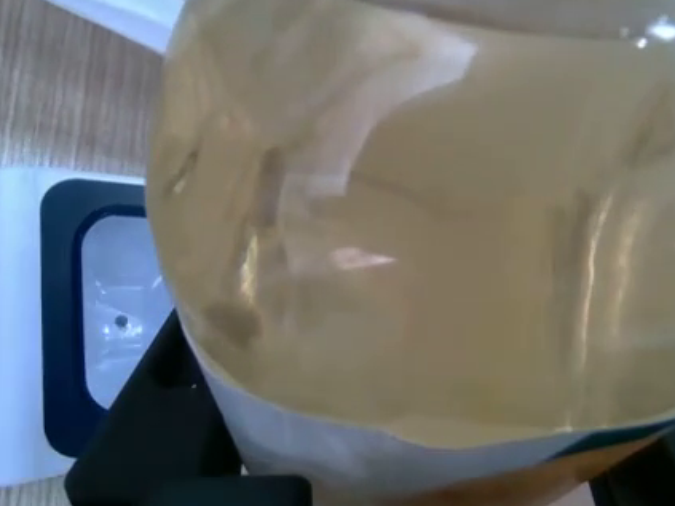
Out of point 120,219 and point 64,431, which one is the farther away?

Point 120,219, I'd say.

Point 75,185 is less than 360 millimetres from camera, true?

Yep

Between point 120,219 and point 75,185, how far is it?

Straight line: 19 millimetres.

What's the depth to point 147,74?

Estimated at 282 millimetres.

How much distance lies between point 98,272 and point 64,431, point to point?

~56 millimetres

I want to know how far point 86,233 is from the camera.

That's 186 millimetres.

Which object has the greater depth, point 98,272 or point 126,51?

Point 126,51, I'd say.

